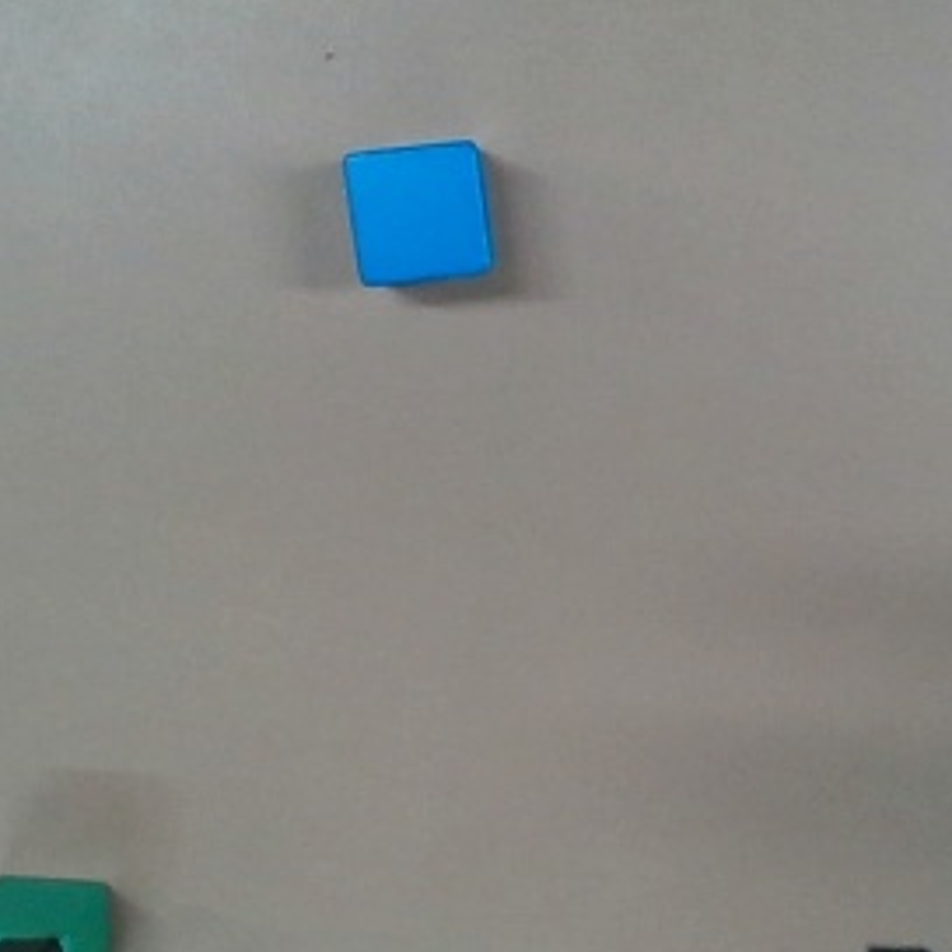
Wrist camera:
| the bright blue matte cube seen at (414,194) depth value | 50.1 cm |
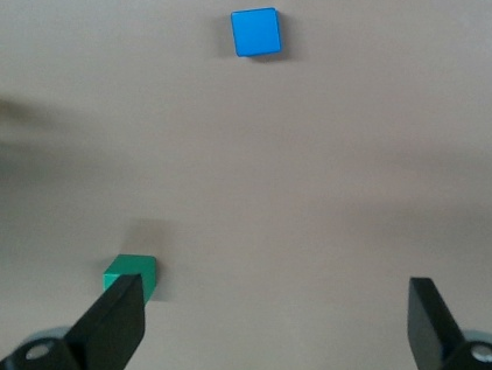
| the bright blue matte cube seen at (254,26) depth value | 49.9 cm |
